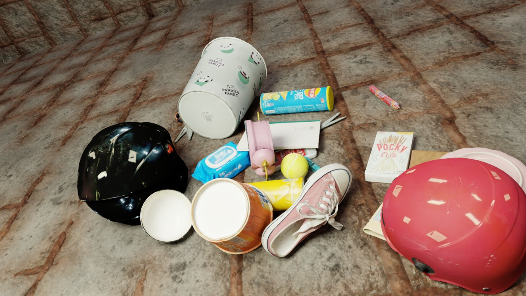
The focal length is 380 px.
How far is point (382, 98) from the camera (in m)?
1.055
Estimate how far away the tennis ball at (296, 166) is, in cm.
89.1
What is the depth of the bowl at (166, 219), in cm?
85.4
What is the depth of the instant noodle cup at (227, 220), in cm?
74.7
